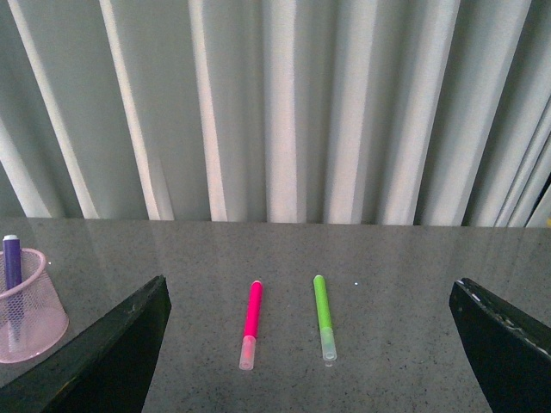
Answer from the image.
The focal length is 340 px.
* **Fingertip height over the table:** 26.6 centimeters.
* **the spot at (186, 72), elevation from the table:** 26.8 centimeters.
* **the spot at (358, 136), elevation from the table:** 17.3 centimeters.
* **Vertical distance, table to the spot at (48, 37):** 32.2 centimeters.
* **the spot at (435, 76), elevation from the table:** 26.8 centimeters.
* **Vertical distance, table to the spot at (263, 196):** 3.5 centimeters.
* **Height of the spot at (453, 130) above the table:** 18.3 centimeters.
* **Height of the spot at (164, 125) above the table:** 18.2 centimeters.
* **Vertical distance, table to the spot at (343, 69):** 27.4 centimeters.
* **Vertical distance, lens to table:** 33.4 centimeters.
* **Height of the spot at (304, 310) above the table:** 0.0 centimeters.
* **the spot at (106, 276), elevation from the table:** 0.0 centimeters.
